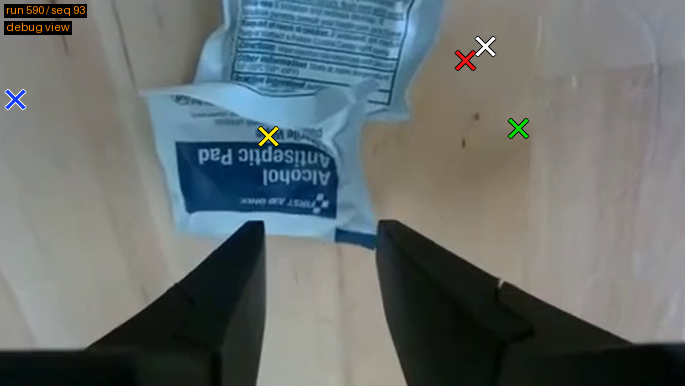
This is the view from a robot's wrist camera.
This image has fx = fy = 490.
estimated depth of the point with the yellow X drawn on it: 11 centimetres
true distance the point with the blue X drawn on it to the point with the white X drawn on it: 10 centimetres
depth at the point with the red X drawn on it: 10 centimetres
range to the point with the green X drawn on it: 11 centimetres
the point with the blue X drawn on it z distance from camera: 10 centimetres
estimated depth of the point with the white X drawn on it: 10 centimetres
